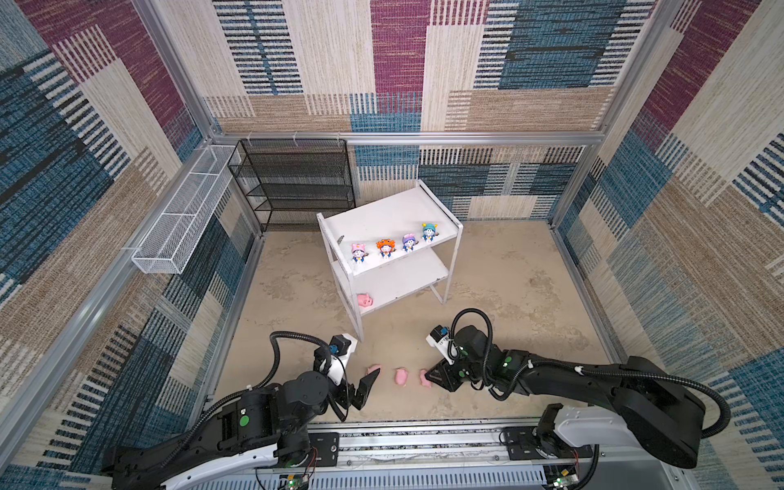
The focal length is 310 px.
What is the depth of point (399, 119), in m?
0.939
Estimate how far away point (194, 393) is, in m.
0.872
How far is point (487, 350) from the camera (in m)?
0.667
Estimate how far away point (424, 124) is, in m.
0.953
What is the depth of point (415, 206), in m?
0.810
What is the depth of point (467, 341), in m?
0.669
